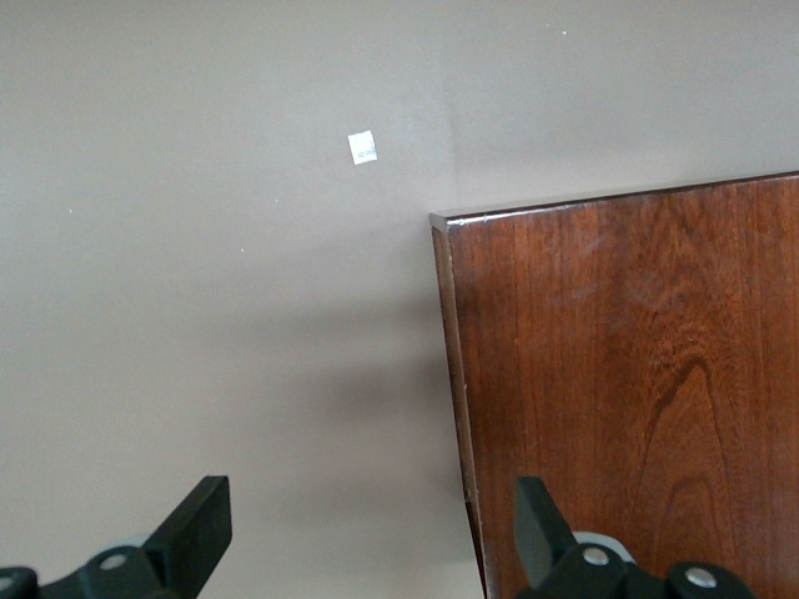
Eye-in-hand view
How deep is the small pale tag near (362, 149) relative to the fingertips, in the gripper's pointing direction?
About 35.0 centimetres, forward only.

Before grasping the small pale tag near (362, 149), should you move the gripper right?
no

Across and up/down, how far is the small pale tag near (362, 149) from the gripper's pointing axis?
Move 3.2 centimetres left and 19.2 centimetres up.

